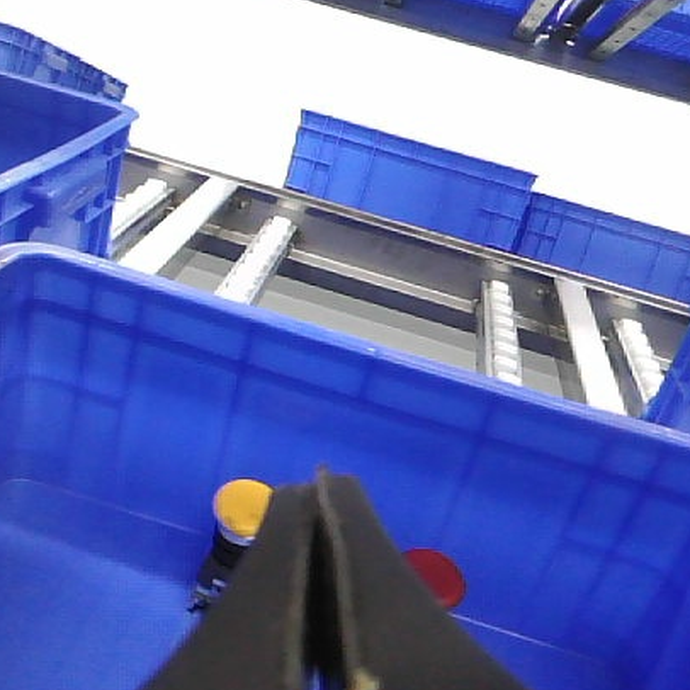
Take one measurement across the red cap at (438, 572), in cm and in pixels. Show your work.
Real size ~ 3.1 cm
Edge pixels: (421, 549), (459, 599)
Size in pixels = sqrt((459 - 421)**2 + (599 - 549)**2) = 63 px
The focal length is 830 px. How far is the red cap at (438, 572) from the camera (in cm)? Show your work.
Depth = focal length * real size / size in pixels = 830 * 3.1 / 63 = 40.8 cm
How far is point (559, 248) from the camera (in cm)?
139.8
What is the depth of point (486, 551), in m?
0.476
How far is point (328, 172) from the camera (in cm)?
124.2
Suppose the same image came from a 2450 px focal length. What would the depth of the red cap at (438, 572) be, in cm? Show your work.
Depth = focal length * real size / size in pixels = 2450 * 3.1 / 63 = 120.6 cm
